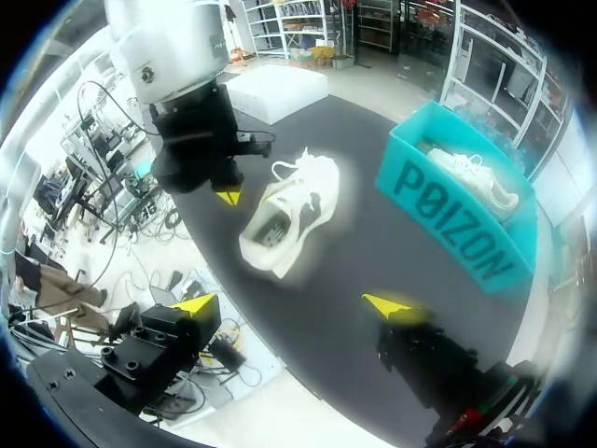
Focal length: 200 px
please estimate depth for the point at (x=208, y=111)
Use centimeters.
Roughly 15.0 centimeters from the viewpoint.
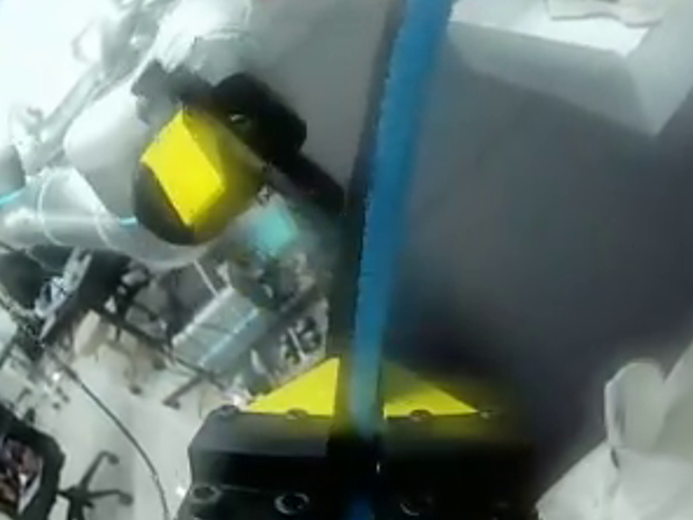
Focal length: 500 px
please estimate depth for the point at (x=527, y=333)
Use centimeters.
Roughly 40.6 centimeters from the viewpoint.
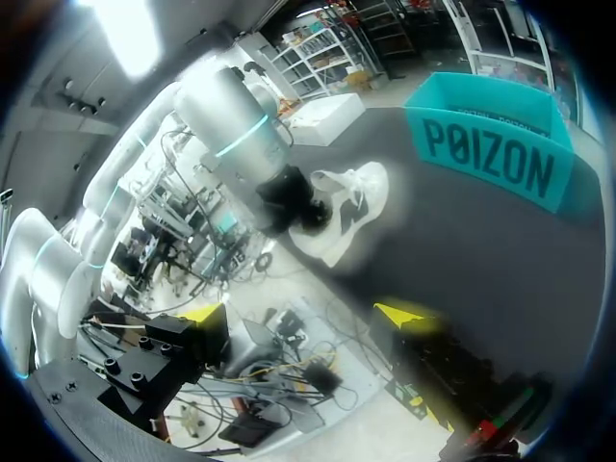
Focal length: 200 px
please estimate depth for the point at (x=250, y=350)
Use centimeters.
Roughly 95.0 centimeters from the viewpoint.
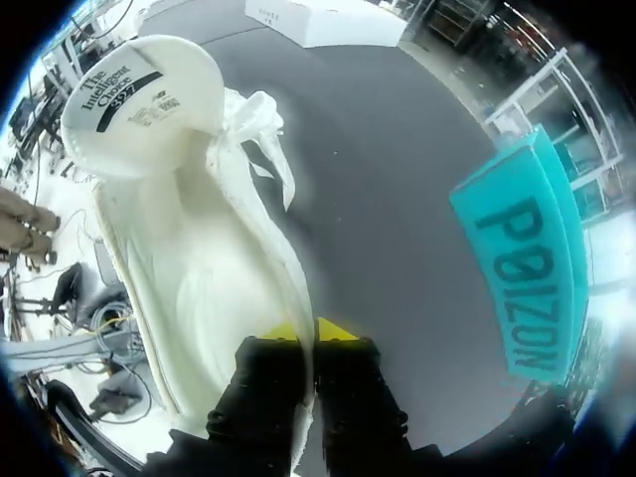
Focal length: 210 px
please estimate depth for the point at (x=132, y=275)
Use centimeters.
Roughly 15.3 centimeters from the viewpoint.
